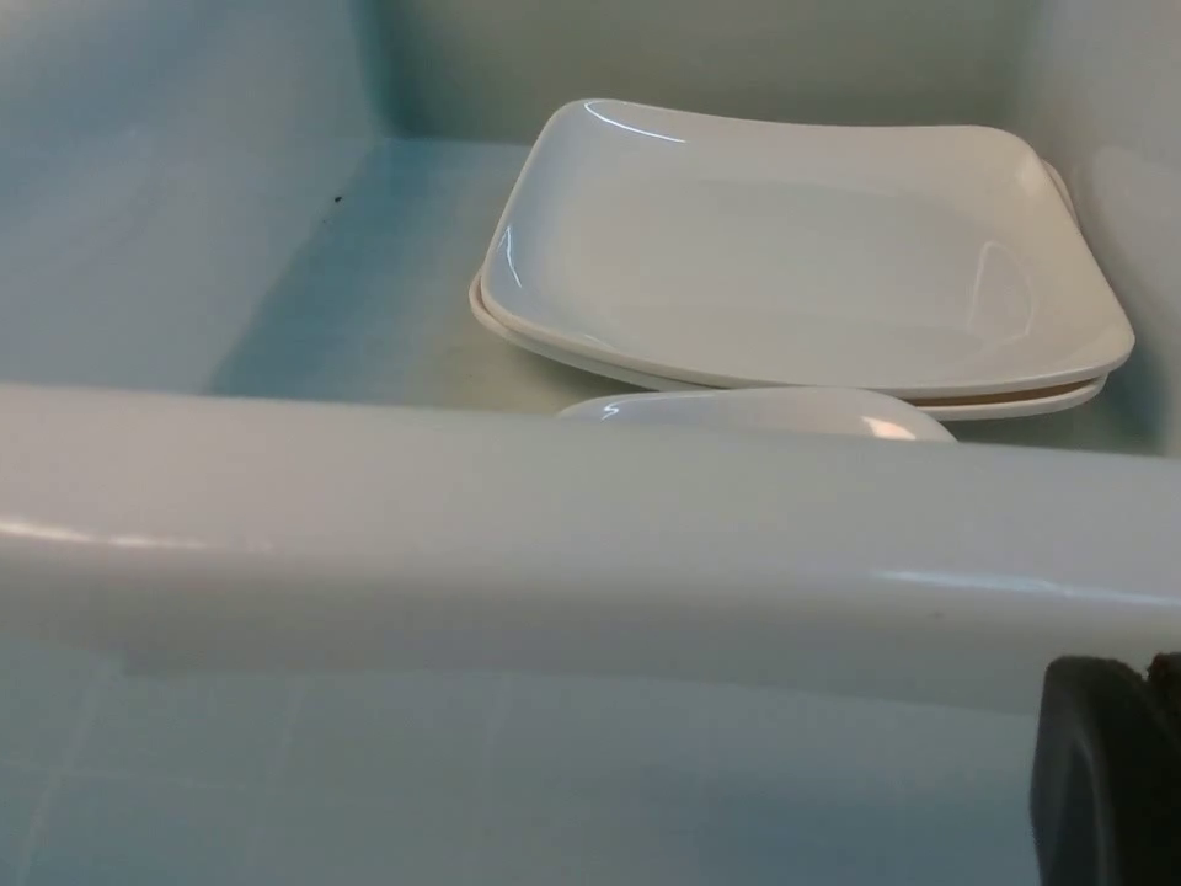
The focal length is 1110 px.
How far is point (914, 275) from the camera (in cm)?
45.5
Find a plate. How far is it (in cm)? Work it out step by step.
Location: (728, 254)
Opposite edges: (496, 231), (1101, 275)
Span in pixels = √((1101 - 496)² + (275 - 231)²) = 607 px
True span ≈ 23.7 cm
Distance = focal length × true span / span in pixels = 1110 × 23.7 / 607 = 43.3 cm
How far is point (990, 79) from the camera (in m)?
0.573
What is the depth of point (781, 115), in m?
0.591
